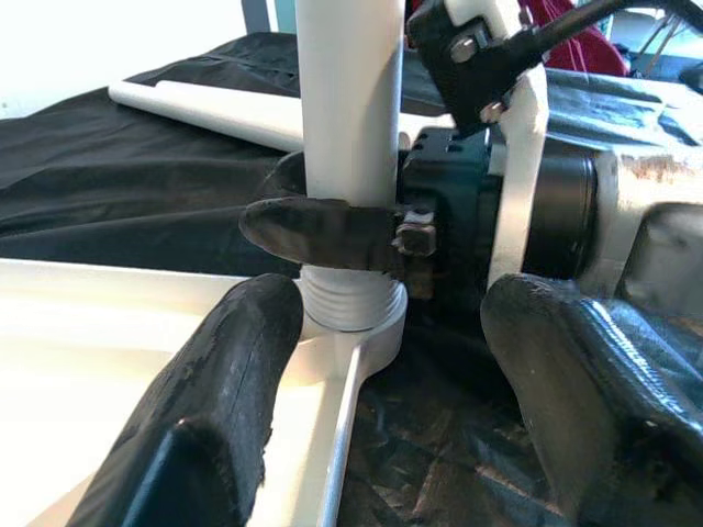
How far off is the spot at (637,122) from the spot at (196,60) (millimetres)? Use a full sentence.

The estimated distance from the spot at (637,122) to the spot at (196,60) is 540 mm.

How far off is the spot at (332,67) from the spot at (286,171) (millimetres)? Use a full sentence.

The estimated distance from the spot at (332,67) to the spot at (286,171) is 63 mm.

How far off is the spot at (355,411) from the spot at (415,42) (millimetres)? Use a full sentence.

The estimated distance from the spot at (355,411) to the spot at (415,42) is 134 mm.

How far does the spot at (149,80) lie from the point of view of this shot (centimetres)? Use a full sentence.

Seen from the camera, the spot at (149,80) lies at a depth of 55 cm.

